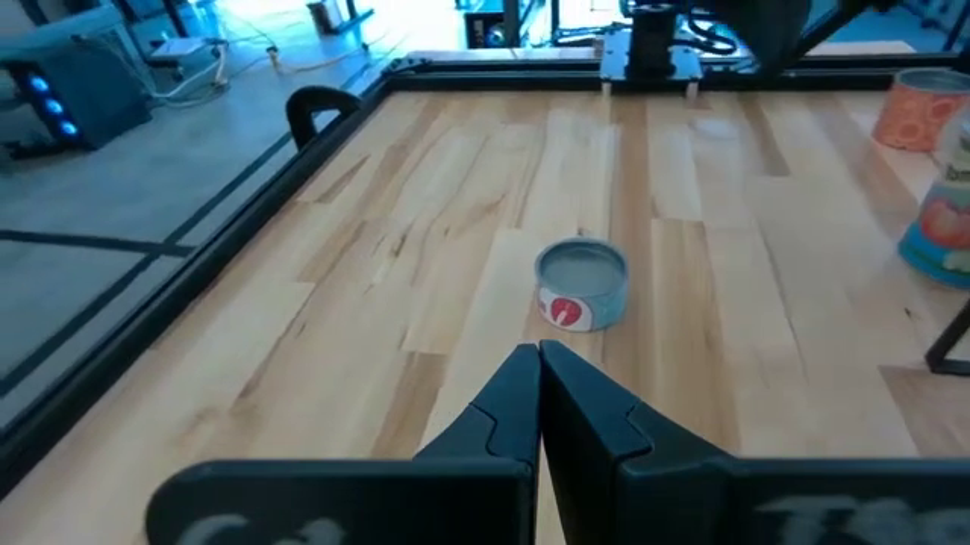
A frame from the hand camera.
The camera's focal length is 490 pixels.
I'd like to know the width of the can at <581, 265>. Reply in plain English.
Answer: In reality, the can at <581, 265> is 59 millimetres wide.
